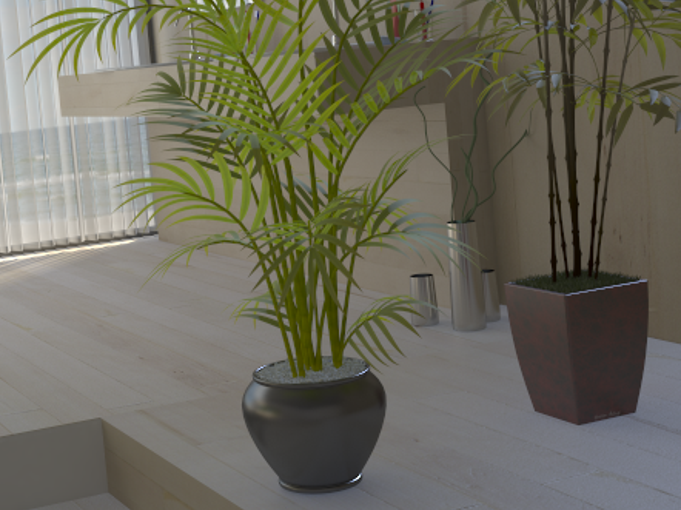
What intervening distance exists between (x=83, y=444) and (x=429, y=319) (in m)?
1.13

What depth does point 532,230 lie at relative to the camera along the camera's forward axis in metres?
3.85

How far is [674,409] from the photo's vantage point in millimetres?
2843

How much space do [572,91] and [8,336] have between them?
205 centimetres

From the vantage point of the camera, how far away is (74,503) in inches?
119

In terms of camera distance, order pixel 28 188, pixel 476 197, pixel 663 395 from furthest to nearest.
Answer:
pixel 28 188, pixel 476 197, pixel 663 395

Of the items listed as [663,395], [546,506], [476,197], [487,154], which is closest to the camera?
[546,506]

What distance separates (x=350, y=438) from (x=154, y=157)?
12.4ft

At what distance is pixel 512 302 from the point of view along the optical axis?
9.35ft

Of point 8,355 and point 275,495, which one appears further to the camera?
point 8,355

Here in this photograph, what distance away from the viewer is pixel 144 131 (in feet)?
20.0

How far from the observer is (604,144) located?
139 inches

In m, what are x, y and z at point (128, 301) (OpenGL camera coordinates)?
(-0.71, -0.16, -4.56)

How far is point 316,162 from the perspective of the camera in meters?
4.63

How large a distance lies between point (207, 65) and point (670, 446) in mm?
1109

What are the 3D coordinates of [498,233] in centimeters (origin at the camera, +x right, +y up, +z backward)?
(45, 7, -399)

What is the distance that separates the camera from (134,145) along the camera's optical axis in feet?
19.9

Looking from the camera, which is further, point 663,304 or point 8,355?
point 8,355

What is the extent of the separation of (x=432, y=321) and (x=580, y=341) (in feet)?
3.62

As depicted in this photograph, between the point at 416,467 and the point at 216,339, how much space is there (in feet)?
4.47

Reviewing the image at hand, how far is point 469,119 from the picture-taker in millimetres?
3931

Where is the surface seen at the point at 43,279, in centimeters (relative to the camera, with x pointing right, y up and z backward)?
(-114, -10, -519)

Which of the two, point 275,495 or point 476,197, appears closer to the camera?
point 275,495
